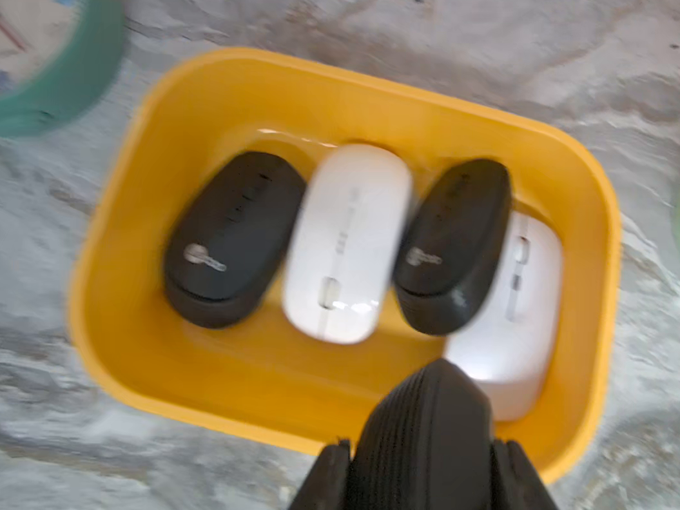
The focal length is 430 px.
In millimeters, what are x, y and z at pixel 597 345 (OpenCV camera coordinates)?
(119, 39, 186)

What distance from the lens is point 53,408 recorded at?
0.916 ft

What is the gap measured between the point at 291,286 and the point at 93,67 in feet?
0.575

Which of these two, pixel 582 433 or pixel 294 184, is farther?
pixel 294 184

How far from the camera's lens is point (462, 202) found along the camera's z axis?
220 millimetres

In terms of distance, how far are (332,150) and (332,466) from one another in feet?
0.672

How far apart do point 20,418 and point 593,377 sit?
11.85 inches

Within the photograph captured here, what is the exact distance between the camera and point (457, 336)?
0.226 metres

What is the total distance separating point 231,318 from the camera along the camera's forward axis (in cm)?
24.5

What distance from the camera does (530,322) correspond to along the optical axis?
0.224 meters

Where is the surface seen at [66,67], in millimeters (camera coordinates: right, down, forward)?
(-151, -101, 270)

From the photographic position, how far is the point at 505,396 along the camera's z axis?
226 mm

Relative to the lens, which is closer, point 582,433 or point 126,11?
point 582,433

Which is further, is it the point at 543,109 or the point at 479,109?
the point at 543,109

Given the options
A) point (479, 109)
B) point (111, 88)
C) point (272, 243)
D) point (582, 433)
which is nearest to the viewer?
point (582, 433)

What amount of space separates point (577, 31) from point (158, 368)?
31.8cm

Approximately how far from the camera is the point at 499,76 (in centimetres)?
26.9

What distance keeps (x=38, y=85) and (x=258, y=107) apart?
118 mm

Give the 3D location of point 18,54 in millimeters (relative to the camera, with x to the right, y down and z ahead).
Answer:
(-178, -108, 274)

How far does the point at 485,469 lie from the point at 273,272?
0.177m

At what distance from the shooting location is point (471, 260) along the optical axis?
203 millimetres

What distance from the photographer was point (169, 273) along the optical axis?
242 mm

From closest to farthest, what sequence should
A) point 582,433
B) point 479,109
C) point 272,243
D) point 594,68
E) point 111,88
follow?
point 582,433, point 479,109, point 272,243, point 594,68, point 111,88
